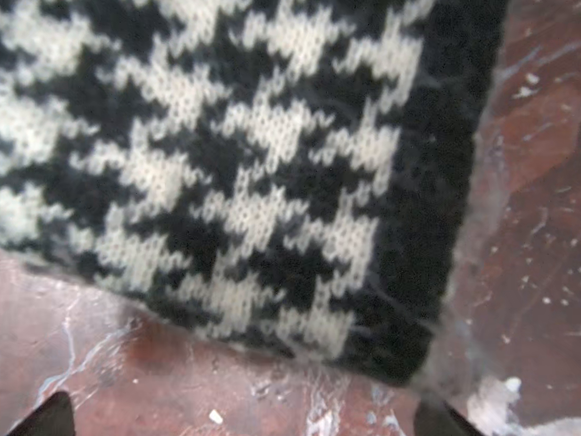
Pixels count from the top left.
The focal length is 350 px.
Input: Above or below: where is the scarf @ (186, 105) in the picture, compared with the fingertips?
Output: Above.
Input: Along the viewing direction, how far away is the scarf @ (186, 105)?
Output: ~9.0 centimeters.
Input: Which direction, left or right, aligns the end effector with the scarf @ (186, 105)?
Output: Left.
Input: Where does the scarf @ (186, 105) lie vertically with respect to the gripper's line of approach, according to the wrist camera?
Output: 6.9 centimeters up.
